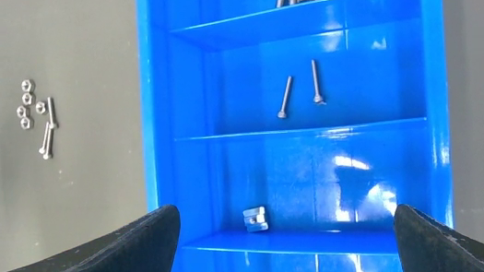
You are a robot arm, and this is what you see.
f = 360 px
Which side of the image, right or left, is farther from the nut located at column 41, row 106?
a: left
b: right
b
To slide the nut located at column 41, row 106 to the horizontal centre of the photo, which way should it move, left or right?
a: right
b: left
a
